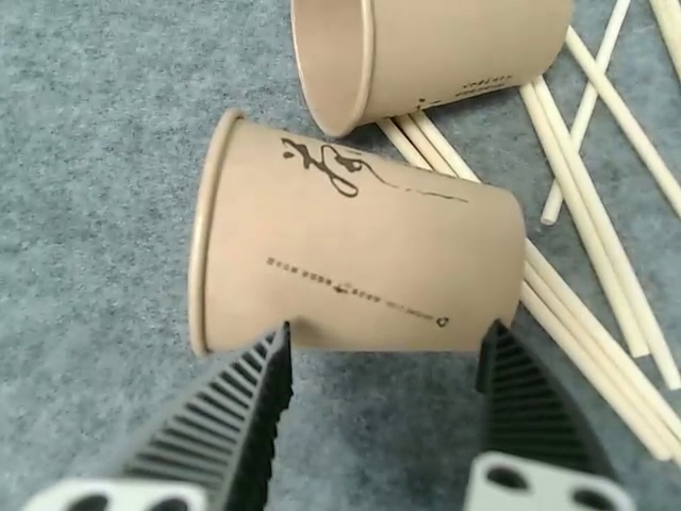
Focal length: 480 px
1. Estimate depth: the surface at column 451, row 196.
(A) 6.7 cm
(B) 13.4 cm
B
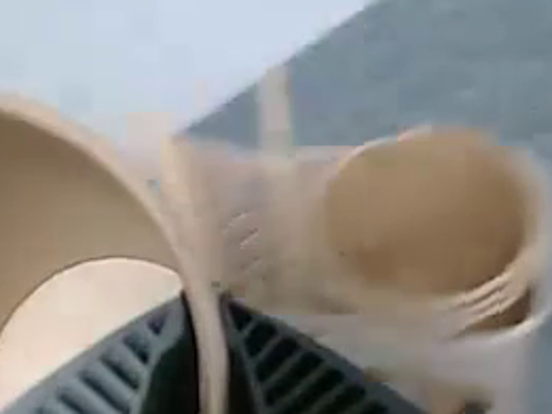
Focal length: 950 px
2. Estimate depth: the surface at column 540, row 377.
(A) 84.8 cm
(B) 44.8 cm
B
